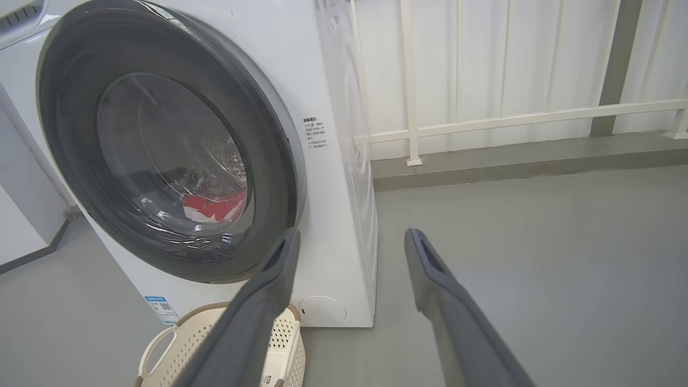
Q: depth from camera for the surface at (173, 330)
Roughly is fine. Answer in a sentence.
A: I'd say 508 mm.
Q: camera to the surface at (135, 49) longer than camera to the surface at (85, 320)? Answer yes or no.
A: No
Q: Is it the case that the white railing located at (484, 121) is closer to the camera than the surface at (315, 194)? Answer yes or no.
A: No
